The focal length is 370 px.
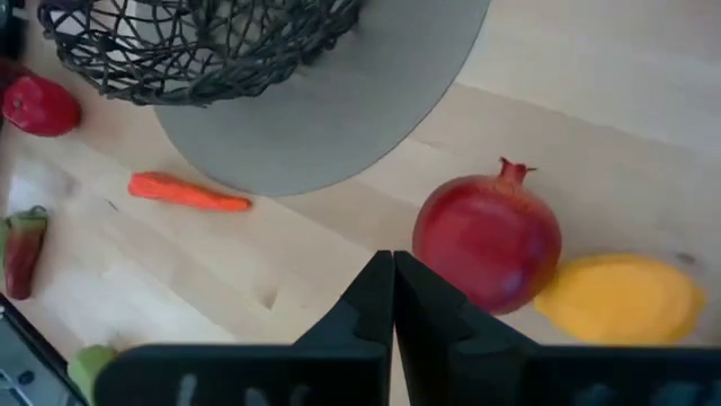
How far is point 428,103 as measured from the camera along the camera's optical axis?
0.890ft

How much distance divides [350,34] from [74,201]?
427mm

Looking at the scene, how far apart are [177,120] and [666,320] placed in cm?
42.9

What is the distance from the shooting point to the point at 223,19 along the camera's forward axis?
1.145 ft

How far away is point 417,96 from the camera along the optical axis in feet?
0.902

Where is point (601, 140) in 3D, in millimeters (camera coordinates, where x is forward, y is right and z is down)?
(226, 151, -38)

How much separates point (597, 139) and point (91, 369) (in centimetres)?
53.0

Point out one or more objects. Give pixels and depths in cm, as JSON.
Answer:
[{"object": "orange-yellow fruit", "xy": [622, 296], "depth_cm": 18.4}, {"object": "red round fruit", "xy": [487, 241], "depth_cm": 19.4}]

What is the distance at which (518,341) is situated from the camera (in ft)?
0.184

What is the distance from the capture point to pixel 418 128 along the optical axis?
0.275 metres

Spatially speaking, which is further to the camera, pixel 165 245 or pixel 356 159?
pixel 165 245

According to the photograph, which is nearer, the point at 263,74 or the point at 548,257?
the point at 548,257

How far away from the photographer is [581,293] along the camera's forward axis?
7.56 inches

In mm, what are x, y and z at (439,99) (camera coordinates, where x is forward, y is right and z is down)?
(268, 58, -74)

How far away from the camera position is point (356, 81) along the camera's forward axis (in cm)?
29.6

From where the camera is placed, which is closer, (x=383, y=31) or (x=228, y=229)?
(x=383, y=31)

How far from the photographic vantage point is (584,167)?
0.230m

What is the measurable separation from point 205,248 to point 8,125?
0.436 metres
